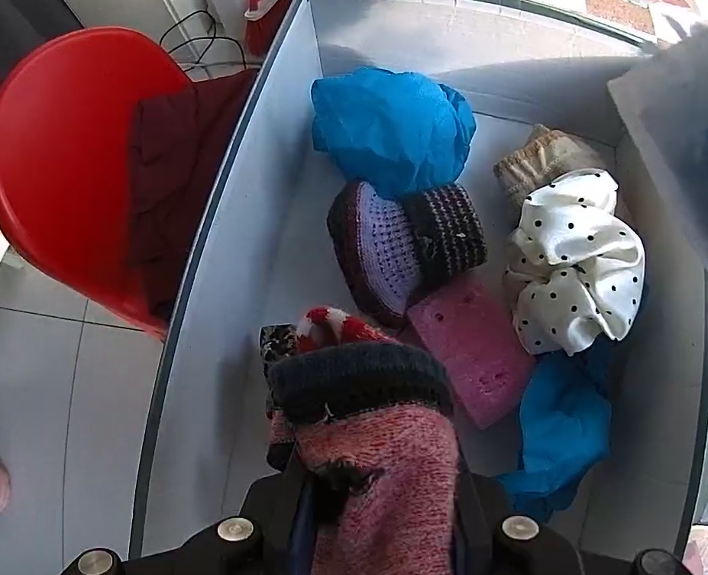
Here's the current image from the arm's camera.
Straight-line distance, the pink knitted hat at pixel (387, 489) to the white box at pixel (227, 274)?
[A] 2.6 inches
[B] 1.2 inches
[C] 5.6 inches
C
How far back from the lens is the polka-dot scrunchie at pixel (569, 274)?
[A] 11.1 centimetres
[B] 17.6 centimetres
B
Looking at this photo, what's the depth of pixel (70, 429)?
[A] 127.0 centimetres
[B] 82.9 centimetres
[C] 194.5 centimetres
B
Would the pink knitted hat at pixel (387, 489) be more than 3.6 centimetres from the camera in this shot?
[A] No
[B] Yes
B
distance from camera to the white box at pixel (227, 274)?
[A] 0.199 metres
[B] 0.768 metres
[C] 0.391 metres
A
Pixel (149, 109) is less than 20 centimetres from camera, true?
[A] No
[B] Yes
A
